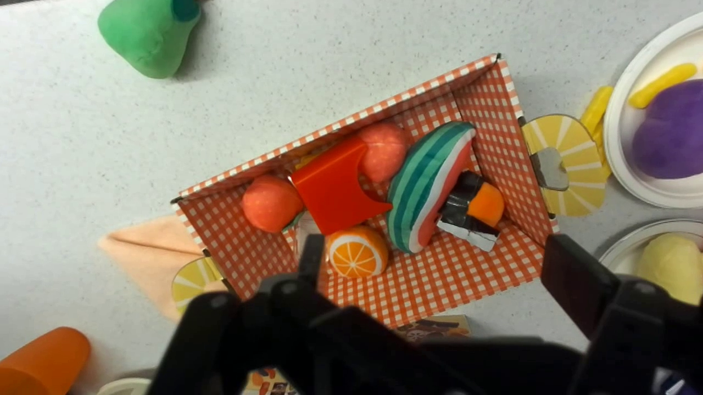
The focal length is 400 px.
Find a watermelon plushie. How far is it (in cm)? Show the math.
Location: (425, 187)
Opposite edges: (393, 245), (455, 121)
Size in pixels = sqrt((455 - 393)**2 + (245 - 121)**2) = 139 px
True size ~ 12.7 cm
Depth = focal length * true size / size in pixels = 400 * 12.7 / 139 = 36.5 cm
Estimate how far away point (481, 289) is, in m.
0.33
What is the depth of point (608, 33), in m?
0.35
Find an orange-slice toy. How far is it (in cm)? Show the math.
Location: (358, 254)
Opposite edges: (352, 228), (362, 277)
Size in pixels = sqrt((362 - 352)**2 + (277 - 228)**2) = 50 px
True size ~ 5.0 cm
Depth = focal length * true size / size in pixels = 400 * 5.0 / 50 = 40.0 cm
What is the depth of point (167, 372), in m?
0.09
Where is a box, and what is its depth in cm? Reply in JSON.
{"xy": [508, 148], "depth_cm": 31.5}
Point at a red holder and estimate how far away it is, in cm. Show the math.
Location: (338, 188)
Opposite edges: (323, 152), (359, 224)
Size in pixels = sqrt((359 - 323)**2 + (224 - 152)**2) = 80 px
True size ~ 7.4 cm
Depth = focal length * true size / size in pixels = 400 * 7.4 / 80 = 37.0 cm
